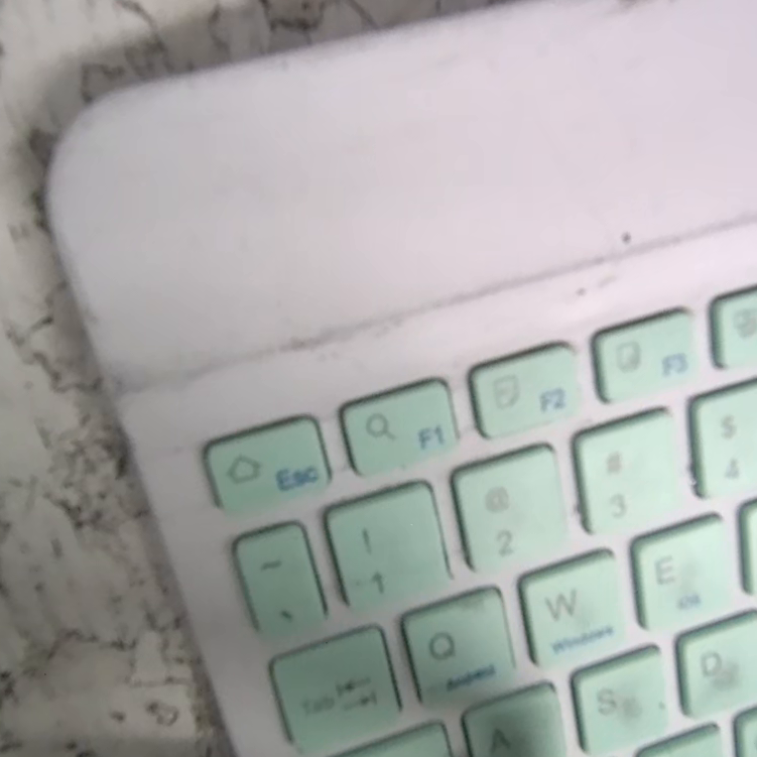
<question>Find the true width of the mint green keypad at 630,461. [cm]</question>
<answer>1.4</answer>
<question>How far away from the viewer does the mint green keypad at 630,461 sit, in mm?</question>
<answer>85</answer>
